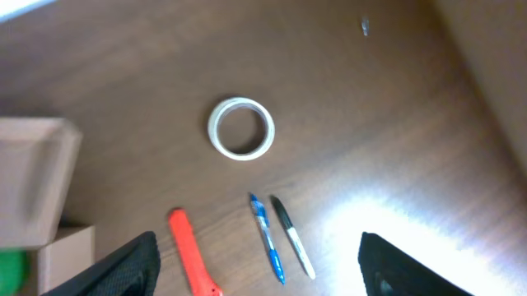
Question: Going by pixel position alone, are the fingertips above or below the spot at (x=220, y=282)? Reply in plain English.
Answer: The fingertips appear above the spot at (x=220, y=282) in the shot.

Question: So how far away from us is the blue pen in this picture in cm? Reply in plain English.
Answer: Measured from the camera, the blue pen is 40.9 cm away.

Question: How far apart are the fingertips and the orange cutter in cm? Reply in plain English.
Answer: The gap between the jaw tips and the orange cutter is about 32.9 cm.

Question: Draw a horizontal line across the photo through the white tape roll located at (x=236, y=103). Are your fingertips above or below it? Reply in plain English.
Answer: In the photo, the fingertips are below the white tape roll located at (x=236, y=103).

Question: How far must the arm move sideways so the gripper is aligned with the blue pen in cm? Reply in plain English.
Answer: Measured sideways from the fingers, the position of the blue pen is 0.5 cm to the left.

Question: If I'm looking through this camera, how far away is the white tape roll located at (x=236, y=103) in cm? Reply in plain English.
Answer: From the viewpoint of this photo, the white tape roll is 40.0 cm away.

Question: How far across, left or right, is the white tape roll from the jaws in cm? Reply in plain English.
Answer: The lateral move that lines the hand up with the white tape roll is 3.9 cm to the left.

